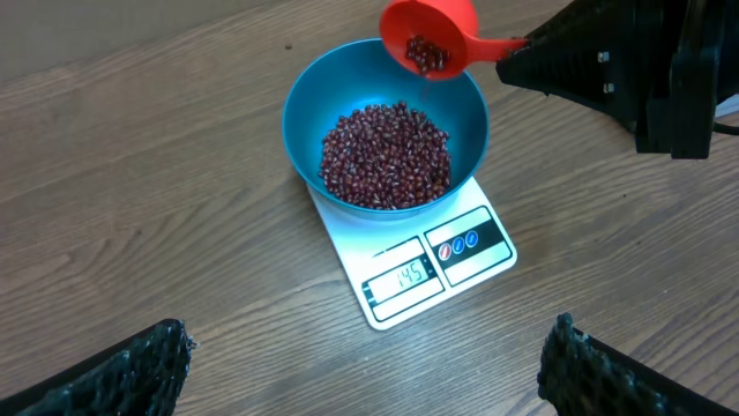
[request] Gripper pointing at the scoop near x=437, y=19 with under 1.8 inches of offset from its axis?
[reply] nope
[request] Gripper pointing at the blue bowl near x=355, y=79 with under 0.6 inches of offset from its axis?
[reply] nope
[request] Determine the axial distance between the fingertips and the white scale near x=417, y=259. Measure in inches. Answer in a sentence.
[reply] The axial distance from the jaws to the white scale near x=417, y=259 is 8.6 inches.
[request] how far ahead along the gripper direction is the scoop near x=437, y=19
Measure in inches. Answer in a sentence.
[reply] In the gripper's forward direction, the gap from the tips to the scoop near x=437, y=19 measures 7.1 inches.
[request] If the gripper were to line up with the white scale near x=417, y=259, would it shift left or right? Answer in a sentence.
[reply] From the hand's current position, the white scale near x=417, y=259 is to the right.
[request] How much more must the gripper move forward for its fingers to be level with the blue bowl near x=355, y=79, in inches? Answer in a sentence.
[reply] Moving straight along its axis, the tool tip reaches the level of the blue bowl near x=355, y=79 after 12.0 inches.
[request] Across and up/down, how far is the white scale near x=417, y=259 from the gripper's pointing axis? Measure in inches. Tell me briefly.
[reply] The gripper should go 1.7 inches right and 4.7 inches down.
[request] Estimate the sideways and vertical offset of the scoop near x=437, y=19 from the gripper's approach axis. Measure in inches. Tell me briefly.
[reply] Move 1.6 inches right and 3.0 inches up.
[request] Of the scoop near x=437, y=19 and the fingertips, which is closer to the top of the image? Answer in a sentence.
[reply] The scoop near x=437, y=19 is closer to the top edge than the fingertips.
